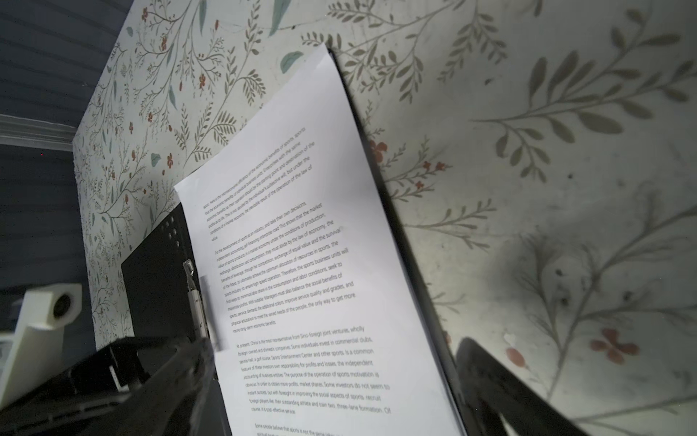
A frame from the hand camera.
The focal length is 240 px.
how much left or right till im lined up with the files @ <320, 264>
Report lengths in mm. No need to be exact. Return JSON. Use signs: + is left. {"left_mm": 10}
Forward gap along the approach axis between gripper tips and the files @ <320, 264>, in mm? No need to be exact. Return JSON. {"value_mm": 76}
